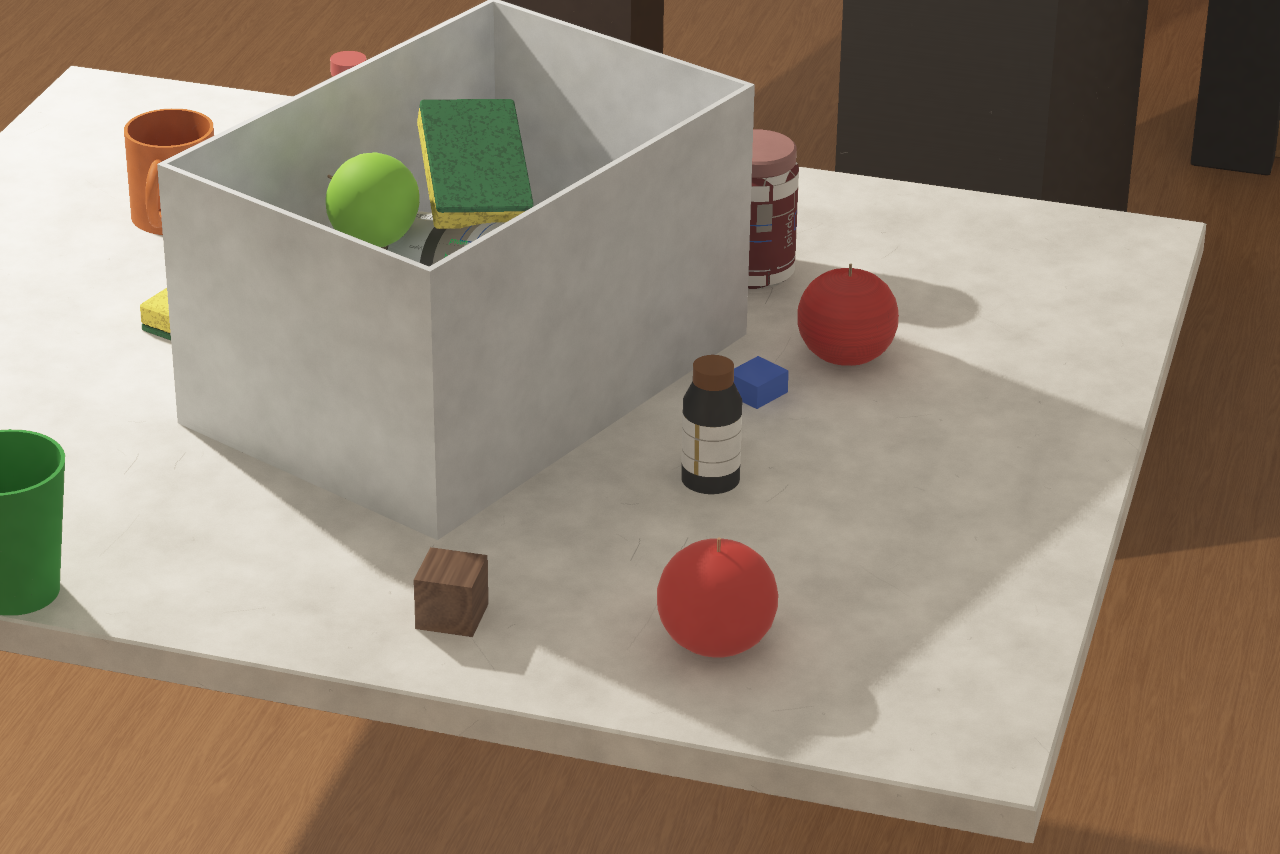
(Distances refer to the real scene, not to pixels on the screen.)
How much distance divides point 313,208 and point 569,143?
0.234m

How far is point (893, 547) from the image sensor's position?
7.352ft

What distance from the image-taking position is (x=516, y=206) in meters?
2.332

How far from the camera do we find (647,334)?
2.380 metres

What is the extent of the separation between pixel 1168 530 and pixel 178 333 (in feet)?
5.395

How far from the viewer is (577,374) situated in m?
2.320

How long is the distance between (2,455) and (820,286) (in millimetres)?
653

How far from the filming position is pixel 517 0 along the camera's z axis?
3.891m

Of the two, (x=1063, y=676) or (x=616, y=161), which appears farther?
(x=616, y=161)

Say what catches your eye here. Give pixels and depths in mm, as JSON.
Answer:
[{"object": "block", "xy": [760, 381], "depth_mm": 2399}]

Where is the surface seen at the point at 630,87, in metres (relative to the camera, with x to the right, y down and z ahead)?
(-0.007, -0.268, 2.460)

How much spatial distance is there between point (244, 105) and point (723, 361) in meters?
0.757

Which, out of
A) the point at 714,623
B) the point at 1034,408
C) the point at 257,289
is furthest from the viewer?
the point at 1034,408

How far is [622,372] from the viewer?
2.369 meters

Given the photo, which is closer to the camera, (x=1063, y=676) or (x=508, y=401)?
(x=1063, y=676)

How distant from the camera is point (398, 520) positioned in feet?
7.417

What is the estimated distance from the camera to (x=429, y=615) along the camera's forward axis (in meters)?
2.140

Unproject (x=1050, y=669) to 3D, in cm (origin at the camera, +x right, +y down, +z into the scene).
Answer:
(27.8, 16.4, 211.6)
